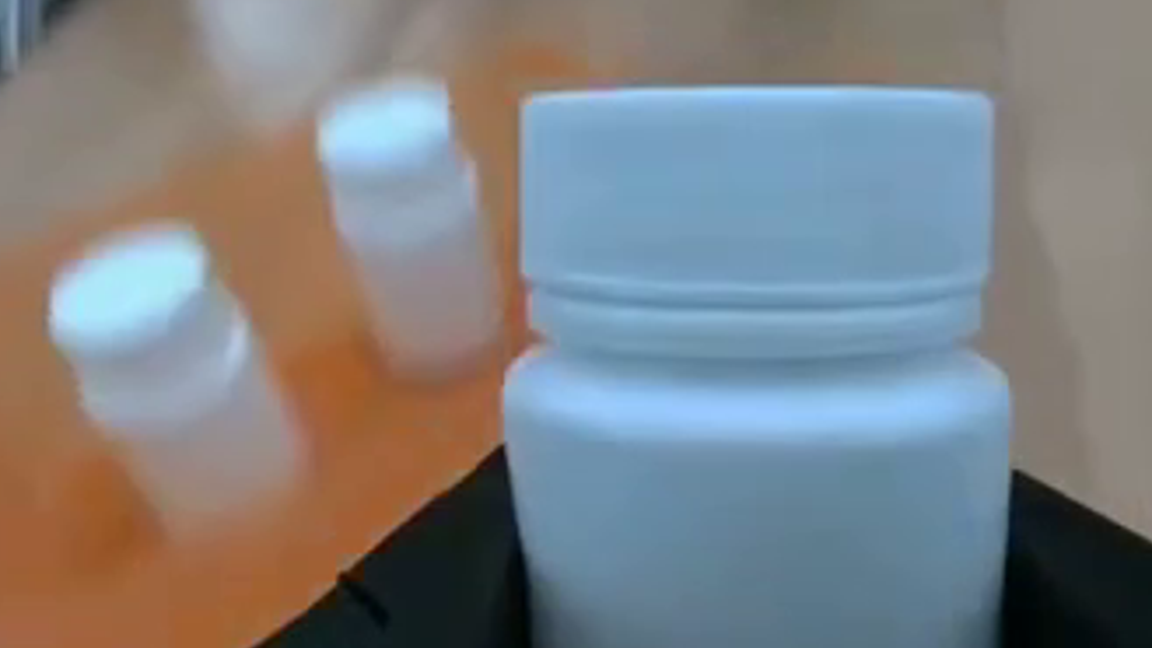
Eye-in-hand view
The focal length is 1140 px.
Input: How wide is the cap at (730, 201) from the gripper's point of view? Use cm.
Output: 1.7 centimeters.
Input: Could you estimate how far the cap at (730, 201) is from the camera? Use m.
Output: 0.073 meters.
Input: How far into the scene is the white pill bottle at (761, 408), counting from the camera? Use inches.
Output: 2.9 inches.
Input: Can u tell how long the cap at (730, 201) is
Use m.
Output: 0.033 meters.
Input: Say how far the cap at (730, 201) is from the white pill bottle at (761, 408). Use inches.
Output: 0.5 inches.
